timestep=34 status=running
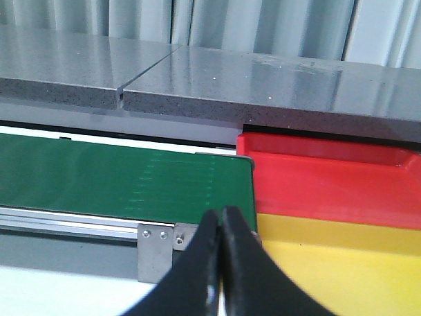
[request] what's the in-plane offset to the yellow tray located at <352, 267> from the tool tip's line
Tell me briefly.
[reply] That's 14.1 cm right and 18.8 cm down.
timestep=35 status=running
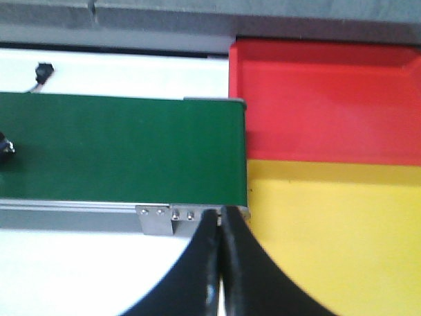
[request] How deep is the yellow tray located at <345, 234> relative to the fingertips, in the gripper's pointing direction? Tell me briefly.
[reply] Estimated 23.4 cm.
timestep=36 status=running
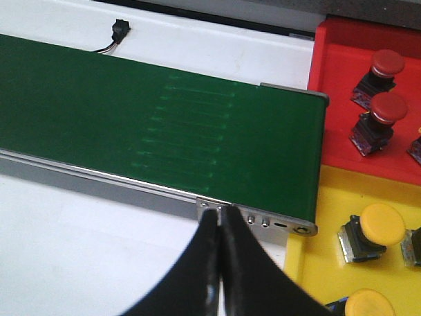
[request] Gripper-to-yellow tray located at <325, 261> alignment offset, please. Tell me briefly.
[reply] About 10.4 cm right and 16.7 cm down.
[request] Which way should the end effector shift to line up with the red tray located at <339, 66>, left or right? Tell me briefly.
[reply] right
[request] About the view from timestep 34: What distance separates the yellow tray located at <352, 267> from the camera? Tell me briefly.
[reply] 37.3 cm or so.
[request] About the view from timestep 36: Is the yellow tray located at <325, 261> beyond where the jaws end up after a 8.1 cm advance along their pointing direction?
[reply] yep
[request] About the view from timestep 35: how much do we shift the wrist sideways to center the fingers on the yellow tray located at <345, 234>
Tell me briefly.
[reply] Maybe 14.0 cm right.
